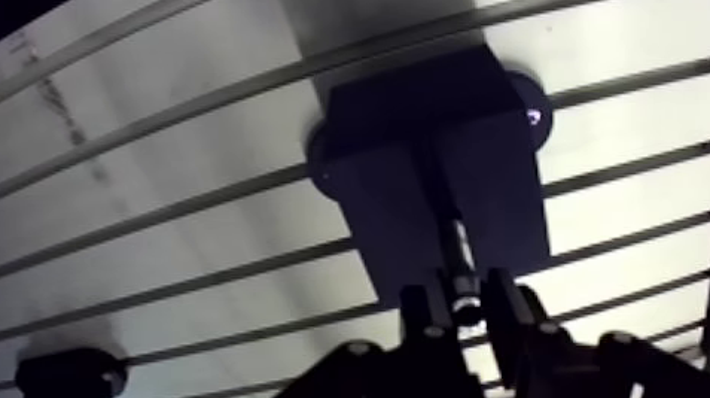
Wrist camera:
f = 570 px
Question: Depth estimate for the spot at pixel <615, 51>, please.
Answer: 0.246 m.

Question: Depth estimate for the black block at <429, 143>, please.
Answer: 0.198 m.

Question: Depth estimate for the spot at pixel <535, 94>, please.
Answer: 0.252 m.

